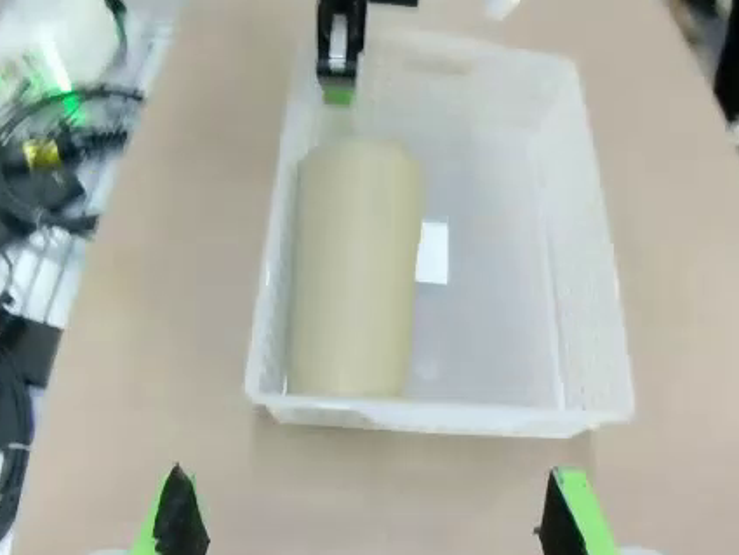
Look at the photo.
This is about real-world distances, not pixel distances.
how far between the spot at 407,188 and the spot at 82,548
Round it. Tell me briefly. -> approx 0.29 meters
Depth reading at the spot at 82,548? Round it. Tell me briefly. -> Approximately 0.32 meters.
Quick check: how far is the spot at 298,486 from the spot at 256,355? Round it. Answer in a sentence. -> It comes to 0.09 meters.
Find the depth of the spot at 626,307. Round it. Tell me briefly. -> 0.45 meters or so.
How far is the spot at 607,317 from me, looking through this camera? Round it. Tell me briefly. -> Close to 0.36 meters.
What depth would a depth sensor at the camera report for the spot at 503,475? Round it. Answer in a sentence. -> I'd say 0.37 meters.
